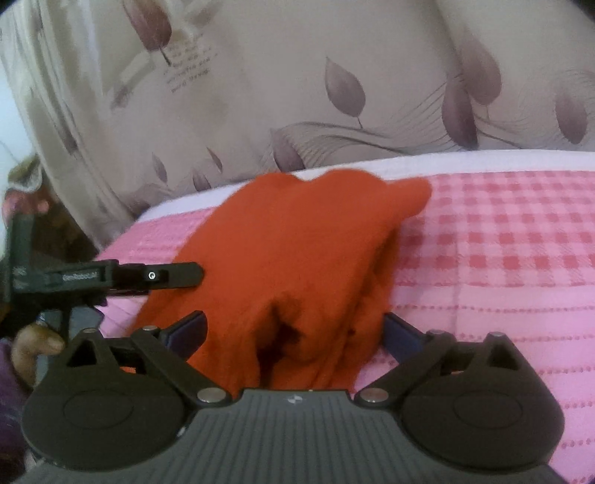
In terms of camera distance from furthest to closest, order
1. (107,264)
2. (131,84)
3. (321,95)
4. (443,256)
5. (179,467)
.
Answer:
(131,84) > (321,95) > (443,256) > (107,264) > (179,467)

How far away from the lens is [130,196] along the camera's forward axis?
705mm

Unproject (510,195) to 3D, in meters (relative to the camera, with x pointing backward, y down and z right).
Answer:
(-0.192, -0.051, 0.202)

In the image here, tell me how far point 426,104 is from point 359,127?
0.342 feet

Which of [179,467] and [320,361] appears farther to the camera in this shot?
[320,361]

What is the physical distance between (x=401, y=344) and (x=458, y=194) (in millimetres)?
191

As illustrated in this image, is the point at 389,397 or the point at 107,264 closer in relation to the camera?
the point at 389,397

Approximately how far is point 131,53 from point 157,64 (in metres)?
0.198

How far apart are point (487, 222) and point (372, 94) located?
230mm

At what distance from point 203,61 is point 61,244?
1005 mm

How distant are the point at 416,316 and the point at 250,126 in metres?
0.395

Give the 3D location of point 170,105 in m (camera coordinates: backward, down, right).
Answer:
(-0.469, -0.294, -0.246)

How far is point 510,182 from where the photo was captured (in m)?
0.204

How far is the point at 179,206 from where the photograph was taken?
23.42 inches

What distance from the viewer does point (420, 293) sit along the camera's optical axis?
0.541 ft

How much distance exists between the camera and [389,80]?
11.32 inches

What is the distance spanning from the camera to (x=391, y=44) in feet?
0.824

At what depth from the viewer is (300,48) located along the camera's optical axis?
30.5cm

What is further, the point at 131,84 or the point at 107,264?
the point at 131,84

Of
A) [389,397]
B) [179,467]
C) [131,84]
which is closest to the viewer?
[179,467]

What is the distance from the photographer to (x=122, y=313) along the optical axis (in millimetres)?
305

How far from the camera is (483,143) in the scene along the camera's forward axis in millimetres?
264

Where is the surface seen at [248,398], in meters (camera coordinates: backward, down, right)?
(-0.056, 0.034, -0.010)
